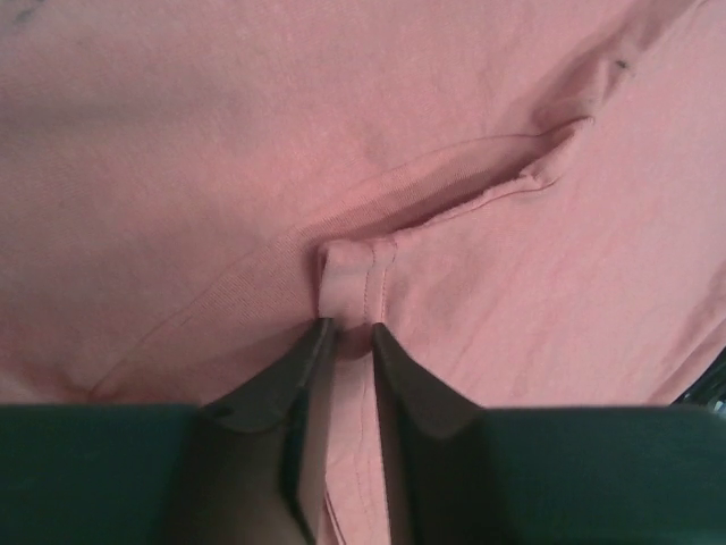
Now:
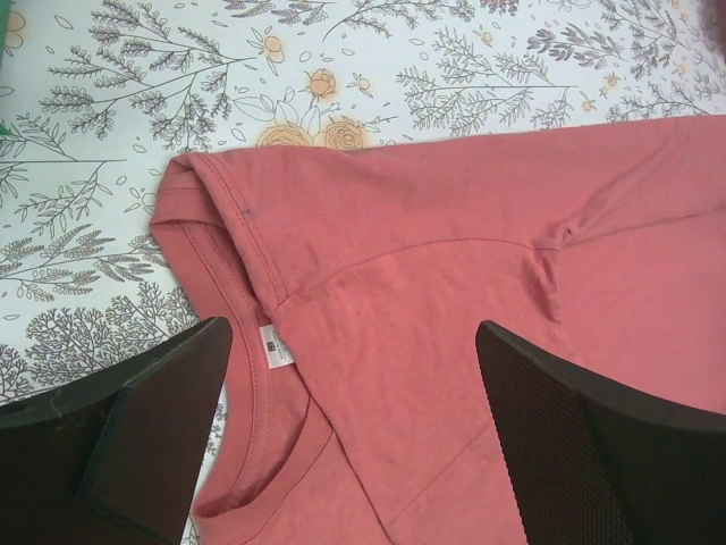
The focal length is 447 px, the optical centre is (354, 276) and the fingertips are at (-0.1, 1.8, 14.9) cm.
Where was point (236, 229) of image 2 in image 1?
out of view
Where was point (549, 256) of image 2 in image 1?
[560, 137]
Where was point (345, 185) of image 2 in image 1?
out of view
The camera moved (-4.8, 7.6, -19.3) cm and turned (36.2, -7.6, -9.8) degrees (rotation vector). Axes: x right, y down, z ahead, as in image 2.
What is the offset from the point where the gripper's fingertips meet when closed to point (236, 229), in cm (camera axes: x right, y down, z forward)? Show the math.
In image 1: out of view, so can't triangulate
Depth ≈ 24.2 cm
Right of the camera = (x − centre x) × depth / focal length = (236 − 354) × 24.2 / 447 = -6.4 cm
Down from the camera = (y − centre y) × depth / focal length = (229 − 276) × 24.2 / 447 = -2.5 cm
Offset = (right, down, depth) − fingertips = (-6.4, -2.5, 24.2) − (-0.1, 1.8, 14.9) = (-6.3, -4.3, 9.3) cm
If I closed now, would that point be between the fingertips? no
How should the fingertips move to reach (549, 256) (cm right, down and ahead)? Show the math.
In image 1: (560, 137)
Lens distortion: small
Corrected for the turn = (560, 137) rotated by (-36.2, 7.6, 9.8) degrees = (645, 477)
Disparity in y = 477 − 256 = 221 px
Pixels from centre = 477 − 276 = 201 px
Depth = (focal length × move down − pixels from centre × move ahead) / disparity = (447 × 7.6 − 201 × (-19.3)) / 221 = (3397.2 − (-3879.3)) / 221 = 7276.5 / 221 = 32.9 cm
Right of the camera ≈ 14.5 cm
Down from the camera ≈ -1.5 cm
Offset = (right, down, depth) − fingertips = (14.5, -1.5, 32.9) − (-0.1, 1.8, 14.9) = (14.6, -3.3, 18.0) cm
If I closed now, would that point be between the fingertips? no
